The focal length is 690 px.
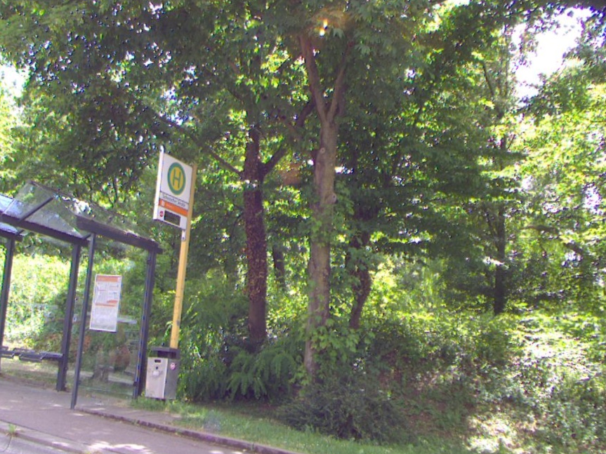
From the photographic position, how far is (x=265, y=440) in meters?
7.79

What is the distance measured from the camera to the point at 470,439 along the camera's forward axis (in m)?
10.8

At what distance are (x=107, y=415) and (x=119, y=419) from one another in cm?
19

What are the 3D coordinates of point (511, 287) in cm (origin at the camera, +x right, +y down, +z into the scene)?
(593, 174, 2072)

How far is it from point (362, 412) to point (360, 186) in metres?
4.95

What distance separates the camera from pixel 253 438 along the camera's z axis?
7797mm

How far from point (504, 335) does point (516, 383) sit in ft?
6.51

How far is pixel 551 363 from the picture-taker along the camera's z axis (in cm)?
1311

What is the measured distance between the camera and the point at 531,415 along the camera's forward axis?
37.9 feet

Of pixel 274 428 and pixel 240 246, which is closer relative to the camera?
pixel 274 428

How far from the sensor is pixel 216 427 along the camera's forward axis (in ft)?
27.1

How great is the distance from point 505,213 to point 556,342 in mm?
7865

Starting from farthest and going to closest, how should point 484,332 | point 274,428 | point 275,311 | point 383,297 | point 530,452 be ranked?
point 383,297 → point 275,311 → point 484,332 → point 530,452 → point 274,428

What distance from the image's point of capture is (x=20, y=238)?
1149 cm

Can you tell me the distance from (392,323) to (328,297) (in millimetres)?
5544

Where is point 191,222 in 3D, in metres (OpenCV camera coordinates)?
(-1.64, -0.06, 10.13)

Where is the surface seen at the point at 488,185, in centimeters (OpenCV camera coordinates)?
(285, -59, 1138)

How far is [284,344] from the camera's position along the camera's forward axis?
1297cm

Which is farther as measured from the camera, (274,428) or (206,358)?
(206,358)

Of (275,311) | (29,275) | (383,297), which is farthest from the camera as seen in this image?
(29,275)

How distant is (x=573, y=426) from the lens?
10.9 metres

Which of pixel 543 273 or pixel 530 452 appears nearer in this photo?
pixel 530 452

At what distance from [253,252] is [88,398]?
481cm
